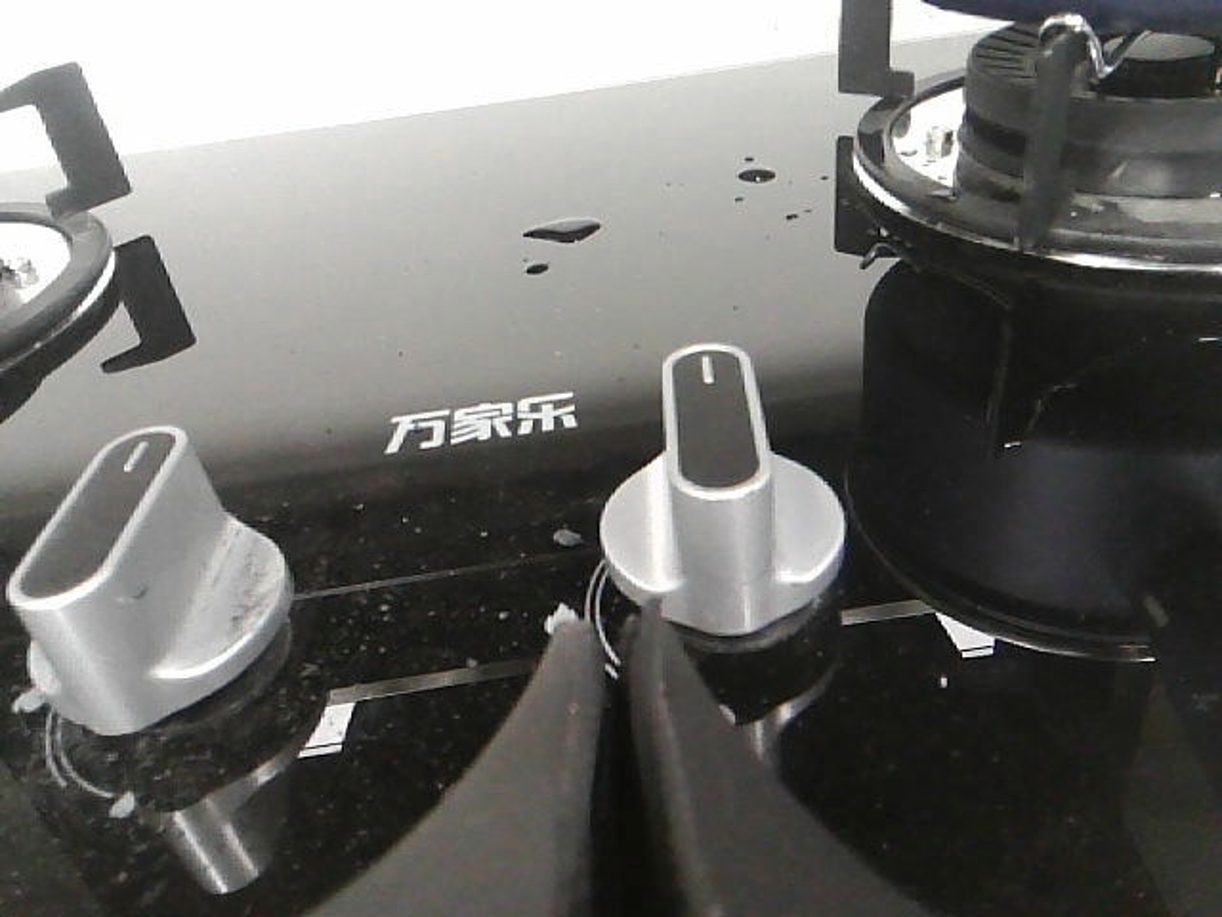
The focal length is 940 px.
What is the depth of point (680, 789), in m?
0.076
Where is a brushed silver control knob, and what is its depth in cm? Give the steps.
Location: (146, 597)
Edges: (63, 503), (215, 689)
Size in pixels = sqrt((215 - 63)**2 + (689 - 503)**2) = 240 px
Actual size ~ 3.8 cm
Depth = focal length * actual size / size in pixels = 940 * 3.8 / 240 = 14.9 cm
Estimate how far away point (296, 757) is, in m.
0.155
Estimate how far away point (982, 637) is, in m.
0.160
